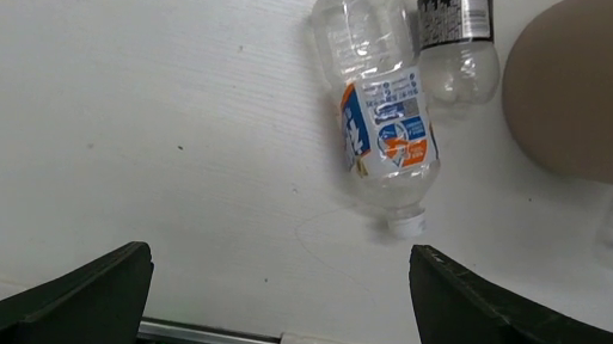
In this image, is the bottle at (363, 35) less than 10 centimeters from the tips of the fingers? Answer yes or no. no
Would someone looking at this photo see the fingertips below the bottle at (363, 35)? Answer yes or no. yes
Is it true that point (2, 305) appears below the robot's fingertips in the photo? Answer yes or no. yes
